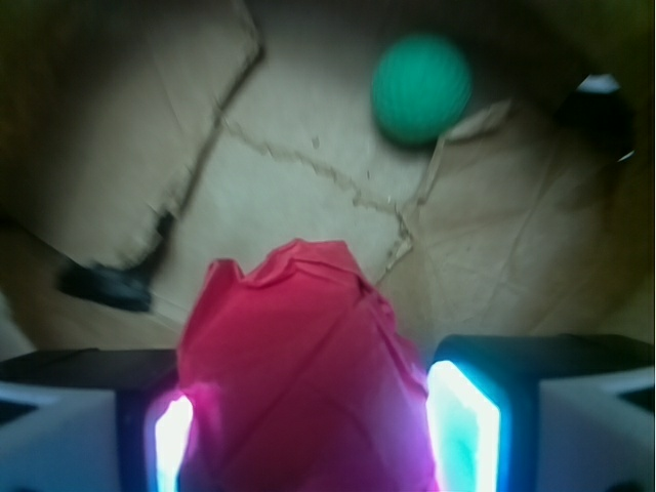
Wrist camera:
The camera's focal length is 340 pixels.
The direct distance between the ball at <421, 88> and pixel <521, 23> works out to 6.2 centimetres.
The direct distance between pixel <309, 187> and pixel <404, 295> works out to 7.0 centimetres.
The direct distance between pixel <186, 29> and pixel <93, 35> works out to 5.2 centimetres.
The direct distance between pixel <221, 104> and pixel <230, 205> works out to 4.9 centimetres.
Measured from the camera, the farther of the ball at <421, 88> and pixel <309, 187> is pixel <309, 187>.
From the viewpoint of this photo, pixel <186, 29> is 15.9 centimetres away.
